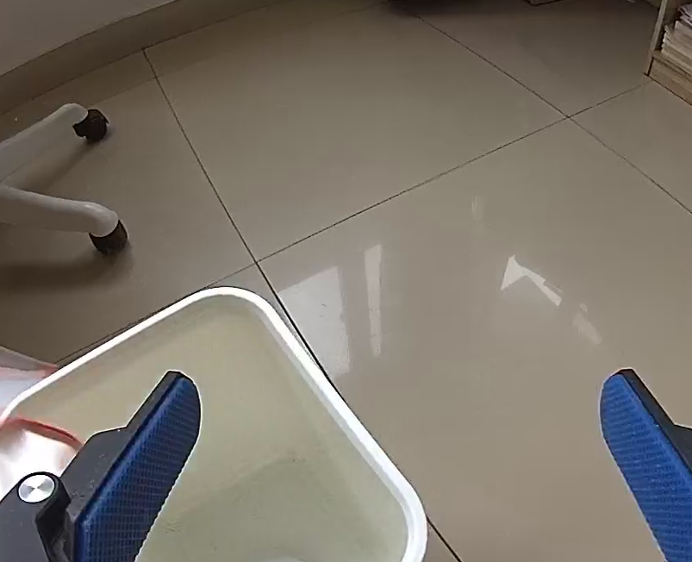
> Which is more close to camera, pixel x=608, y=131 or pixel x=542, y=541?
pixel x=542, y=541
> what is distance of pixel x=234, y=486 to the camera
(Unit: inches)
19.4in
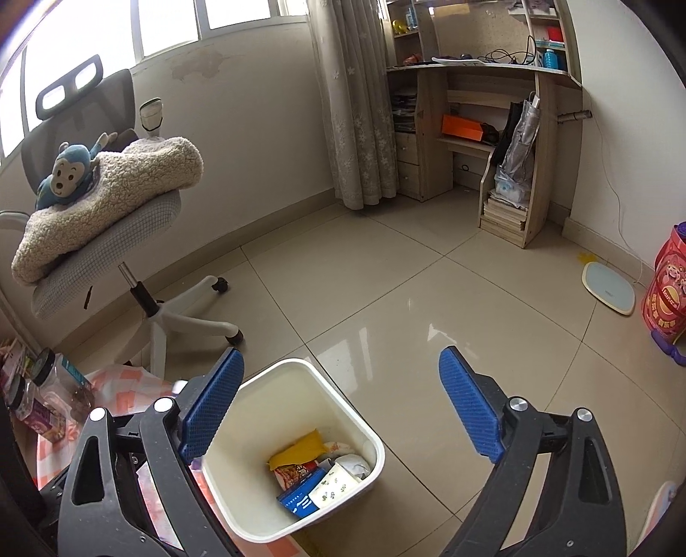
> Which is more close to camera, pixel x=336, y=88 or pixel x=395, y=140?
pixel x=336, y=88
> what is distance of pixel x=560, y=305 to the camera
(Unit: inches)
25.3in
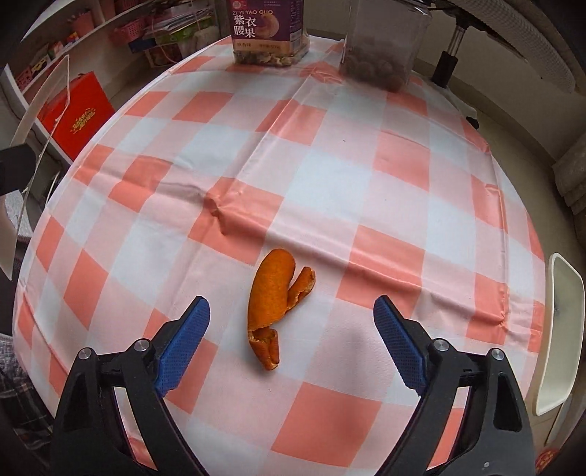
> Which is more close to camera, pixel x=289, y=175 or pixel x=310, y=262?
pixel x=310, y=262
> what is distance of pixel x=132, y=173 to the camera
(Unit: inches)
6.9in
